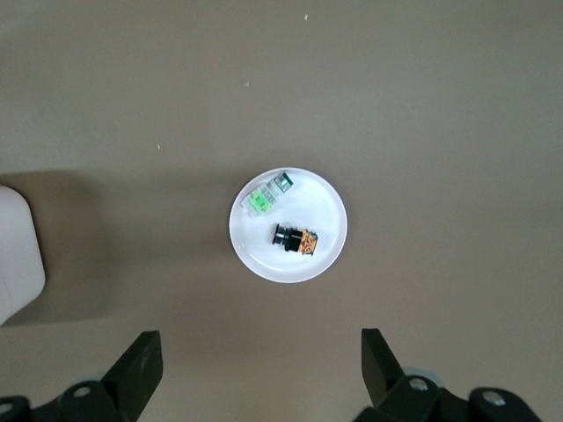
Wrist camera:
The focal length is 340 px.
the depth at the plate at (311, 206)? Round it. Reply in plain English.
=> About 21in from the camera.
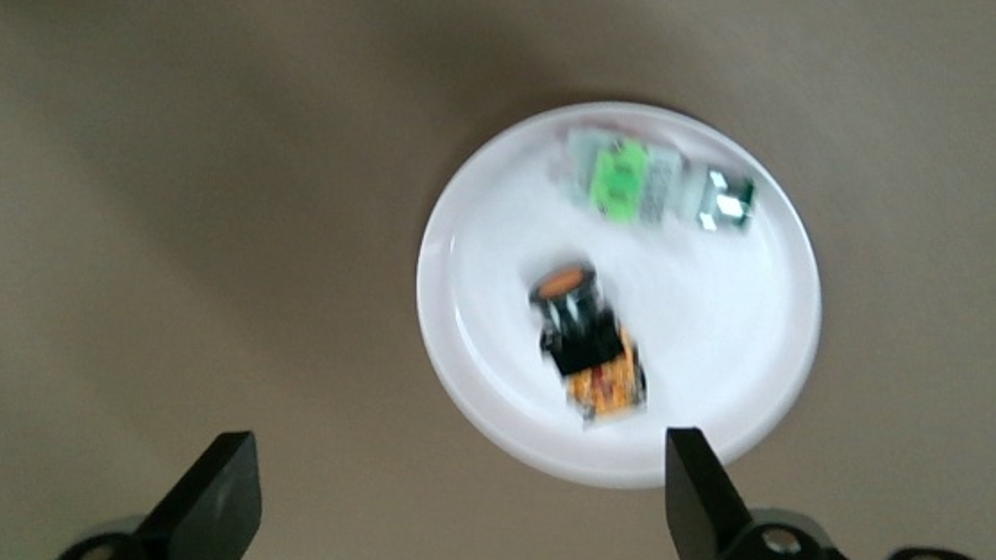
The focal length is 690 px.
the depth at the plate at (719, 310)? Round it. Reply in plain English.
=> About 13in from the camera.
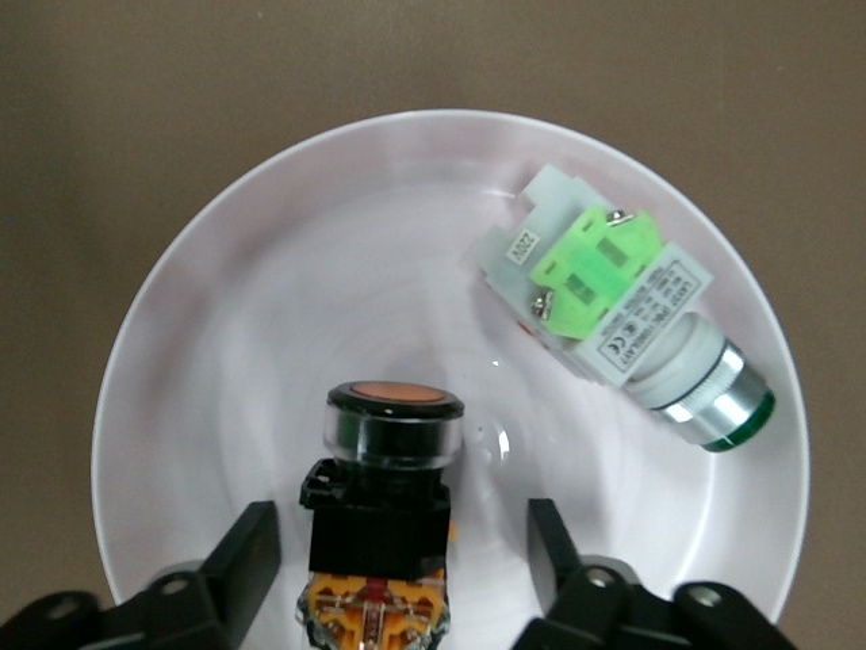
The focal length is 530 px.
the depth at the plate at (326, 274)? Round it. Reply in plain English.
=> About 6in from the camera.
